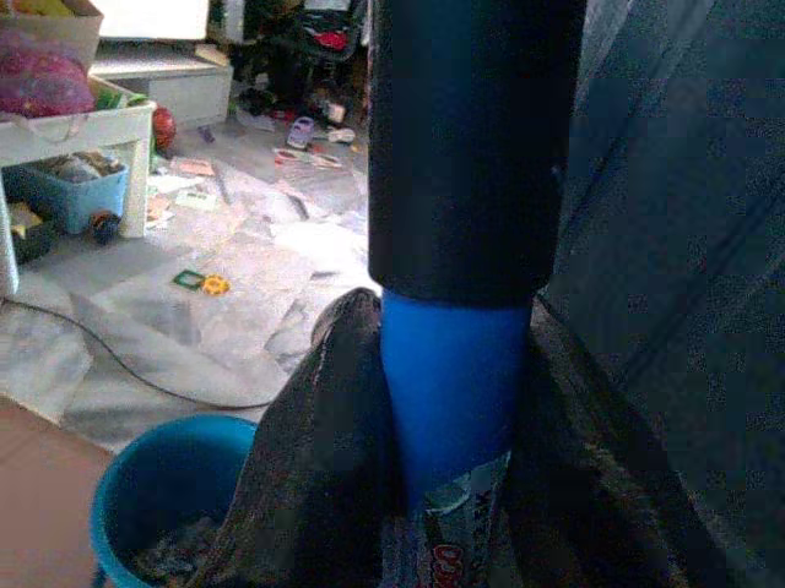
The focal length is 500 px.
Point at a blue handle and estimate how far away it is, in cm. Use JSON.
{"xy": [456, 393], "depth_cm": 6.5}
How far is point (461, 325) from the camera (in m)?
0.062
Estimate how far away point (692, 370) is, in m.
0.400
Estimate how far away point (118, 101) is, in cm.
124.0
